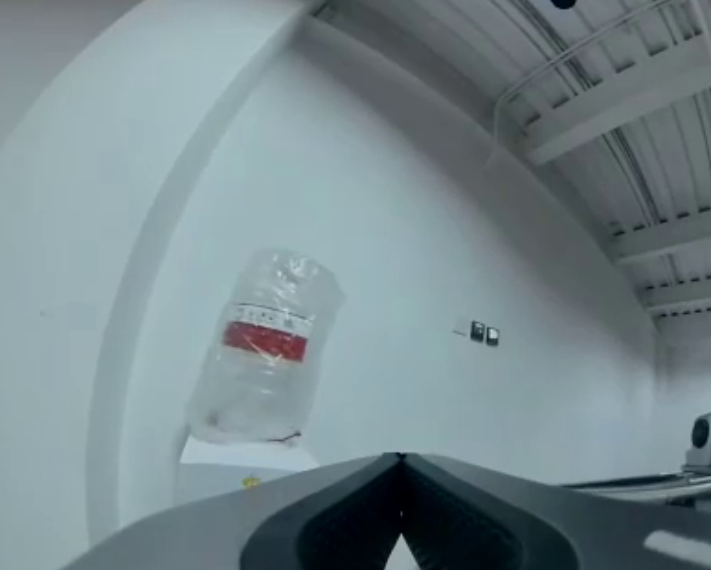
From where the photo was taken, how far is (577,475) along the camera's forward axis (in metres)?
1.337

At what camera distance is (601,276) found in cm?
199.3

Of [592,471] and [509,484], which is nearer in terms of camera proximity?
[509,484]

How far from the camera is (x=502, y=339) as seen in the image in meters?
1.270

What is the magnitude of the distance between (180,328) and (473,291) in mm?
1185

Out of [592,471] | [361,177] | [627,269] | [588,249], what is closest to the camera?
[361,177]

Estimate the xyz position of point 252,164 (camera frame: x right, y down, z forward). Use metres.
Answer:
(-0.364, -0.427, 0.948)

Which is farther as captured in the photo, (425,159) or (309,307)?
(425,159)

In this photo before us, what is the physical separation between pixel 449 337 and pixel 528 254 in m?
0.874

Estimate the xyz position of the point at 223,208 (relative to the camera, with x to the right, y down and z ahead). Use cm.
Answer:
(-42.7, -25.2, 87.3)

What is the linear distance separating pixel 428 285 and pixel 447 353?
0.304m

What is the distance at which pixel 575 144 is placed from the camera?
1.343m

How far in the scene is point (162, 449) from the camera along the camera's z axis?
2.062 ft

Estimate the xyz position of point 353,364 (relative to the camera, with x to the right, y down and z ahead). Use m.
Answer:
(-0.010, 0.277, 0.938)

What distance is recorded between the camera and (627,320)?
2.153m

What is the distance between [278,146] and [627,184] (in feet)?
8.578

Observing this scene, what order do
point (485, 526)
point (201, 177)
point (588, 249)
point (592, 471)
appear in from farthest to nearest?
point (588, 249) > point (592, 471) > point (201, 177) > point (485, 526)

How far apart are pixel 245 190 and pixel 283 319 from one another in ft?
1.830

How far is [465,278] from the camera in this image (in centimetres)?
124.8

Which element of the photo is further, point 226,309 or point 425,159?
point 425,159

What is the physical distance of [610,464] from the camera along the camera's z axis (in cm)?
159.1

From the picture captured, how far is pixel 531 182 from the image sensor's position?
1720 mm

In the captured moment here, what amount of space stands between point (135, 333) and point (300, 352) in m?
0.487
